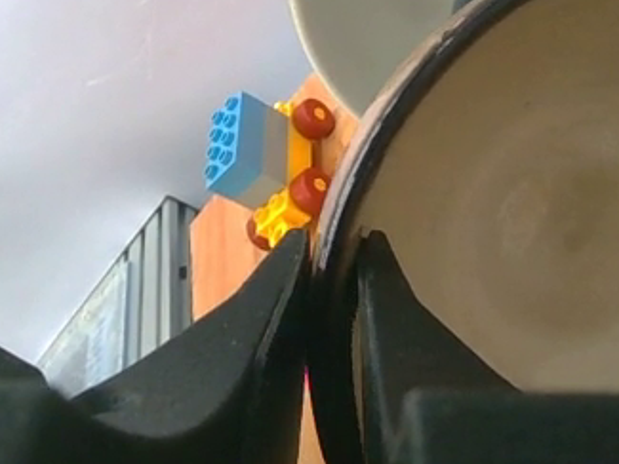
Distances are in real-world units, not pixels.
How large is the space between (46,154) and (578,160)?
61.5 cm

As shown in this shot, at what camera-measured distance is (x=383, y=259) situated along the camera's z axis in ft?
0.42

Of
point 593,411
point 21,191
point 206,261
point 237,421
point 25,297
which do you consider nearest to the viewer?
point 593,411

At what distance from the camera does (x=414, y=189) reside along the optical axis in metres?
0.15

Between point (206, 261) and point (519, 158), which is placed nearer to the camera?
point (519, 158)

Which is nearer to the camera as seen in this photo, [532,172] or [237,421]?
[237,421]

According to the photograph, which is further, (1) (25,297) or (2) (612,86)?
(1) (25,297)

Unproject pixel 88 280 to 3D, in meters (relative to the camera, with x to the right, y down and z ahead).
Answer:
(-0.208, 0.044, 0.808)

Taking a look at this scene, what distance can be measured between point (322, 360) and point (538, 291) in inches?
2.77

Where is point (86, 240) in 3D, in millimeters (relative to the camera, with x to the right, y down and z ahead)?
(-204, 6, 779)

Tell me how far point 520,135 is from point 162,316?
1.730 ft

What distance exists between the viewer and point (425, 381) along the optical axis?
0.276 ft

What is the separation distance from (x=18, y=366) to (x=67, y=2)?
1.120ft

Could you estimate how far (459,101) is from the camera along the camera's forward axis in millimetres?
151

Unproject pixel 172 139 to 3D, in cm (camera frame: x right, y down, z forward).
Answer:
(-11.7, -8.1, 71.7)

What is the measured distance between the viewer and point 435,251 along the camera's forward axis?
16.8 centimetres

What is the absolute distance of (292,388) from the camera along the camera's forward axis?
0.12m

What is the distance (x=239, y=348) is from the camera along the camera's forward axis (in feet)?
0.31

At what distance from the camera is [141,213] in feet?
2.52

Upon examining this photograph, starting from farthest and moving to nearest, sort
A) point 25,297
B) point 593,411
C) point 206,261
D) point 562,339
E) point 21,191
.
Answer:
point 25,297 > point 21,191 > point 206,261 > point 562,339 > point 593,411

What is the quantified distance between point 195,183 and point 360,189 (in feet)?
2.06

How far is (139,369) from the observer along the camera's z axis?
0.09 m
